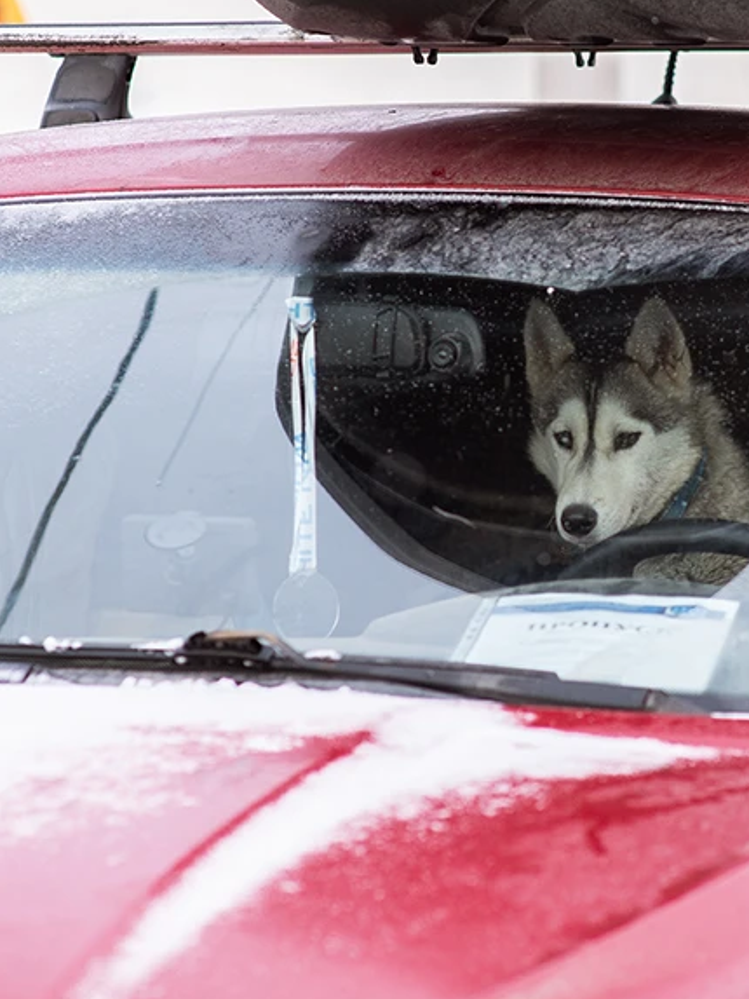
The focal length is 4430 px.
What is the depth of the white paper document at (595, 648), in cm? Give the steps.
Edge pixels: (466, 628), (723, 648)
Real size: about 24.8 cm
Apparent size = sqrt((723 - 466)^2 + (648 - 628)^2) = 258 px
Depth = focal length * real size / apparent size = 4430 * 24.8 / 258 = 425.8 cm
